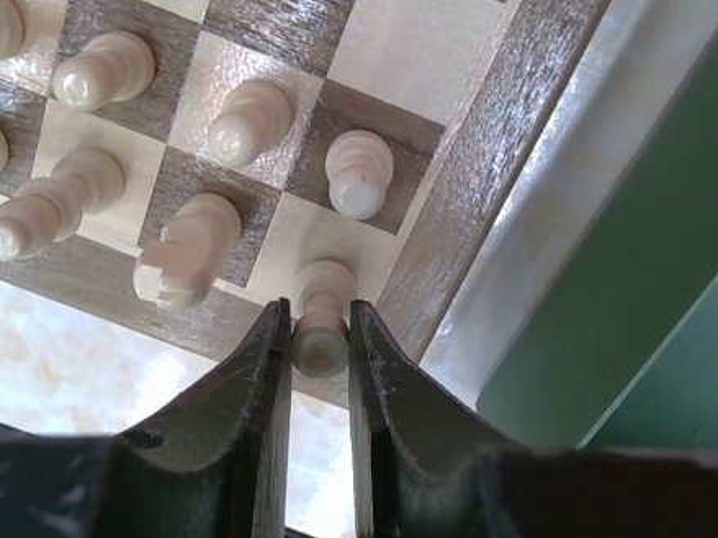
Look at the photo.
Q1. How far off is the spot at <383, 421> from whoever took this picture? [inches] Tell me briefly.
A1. The distance between the lens and the spot at <383, 421> is 3.2 in.

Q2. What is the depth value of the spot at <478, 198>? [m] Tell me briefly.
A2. The z-distance from the camera to the spot at <478, 198> is 0.158 m.

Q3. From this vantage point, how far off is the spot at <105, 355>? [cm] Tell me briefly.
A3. In camera coordinates, the spot at <105, 355> has a depth of 21.2 cm.

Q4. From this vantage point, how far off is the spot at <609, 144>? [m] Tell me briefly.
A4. Measured from the camera, the spot at <609, 144> is 0.176 m away.

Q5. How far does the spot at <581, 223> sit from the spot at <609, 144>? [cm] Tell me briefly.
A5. The spot at <581, 223> lies at a distance from the spot at <609, 144> of about 2.4 cm.

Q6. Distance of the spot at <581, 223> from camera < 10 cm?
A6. No.

